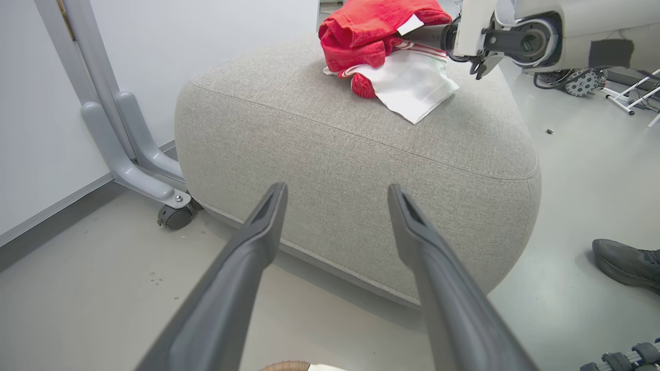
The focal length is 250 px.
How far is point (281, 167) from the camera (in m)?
0.330
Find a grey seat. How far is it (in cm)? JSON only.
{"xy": [335, 144], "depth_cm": 30.2}
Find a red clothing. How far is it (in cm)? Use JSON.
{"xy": [377, 31], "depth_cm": 29.2}
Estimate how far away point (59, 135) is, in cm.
43.5
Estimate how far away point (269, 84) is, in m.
0.349
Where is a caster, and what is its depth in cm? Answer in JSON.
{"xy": [176, 216], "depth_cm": 52.6}
